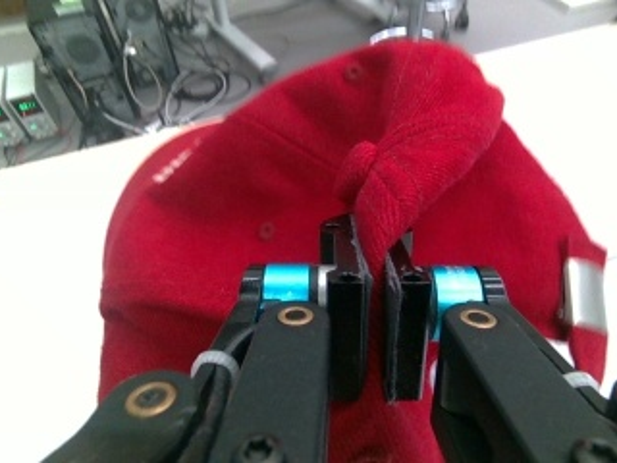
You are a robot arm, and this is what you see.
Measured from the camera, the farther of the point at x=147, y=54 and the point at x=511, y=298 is the point at x=147, y=54.
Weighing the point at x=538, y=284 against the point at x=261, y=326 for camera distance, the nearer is the point at x=261, y=326.
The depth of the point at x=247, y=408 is 5.3 cm.
